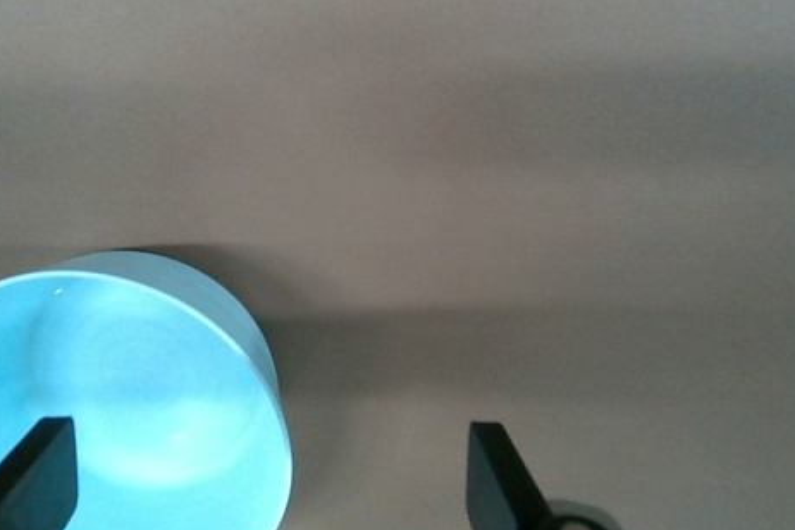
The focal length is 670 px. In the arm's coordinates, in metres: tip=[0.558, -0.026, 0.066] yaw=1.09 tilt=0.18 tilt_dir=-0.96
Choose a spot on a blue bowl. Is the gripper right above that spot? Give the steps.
Blue bowl: at (104, 439)
Where the gripper would land: (305, 314)
Offset right in the picture ≈ -0.076 m
Offset up in the picture ≈ -0.051 m
Picture right, in the arm's axes = (cos(yaw), sin(yaw)) = (cos(1.09), sin(1.09)) = (0.462, 0.887)
Picture up, in the arm's axes = (-sin(yaw), cos(yaw)) = (-0.887, 0.462)
Move = offset right × picture right + offset up × picture up = -0.076 × (0.462, 0.887) + (-0.051) × (-0.887, 0.462) = (0.010, -0.091) m
Goal = tip + move = (0.558, -0.026) + (0.010, -0.091) = (0.568, -0.117) m
Distance to move = √(0.010² + (-0.091)²) = 0.092 m
Lined up (within 0.02 m)? 0.092 ≥ 0.02, so no
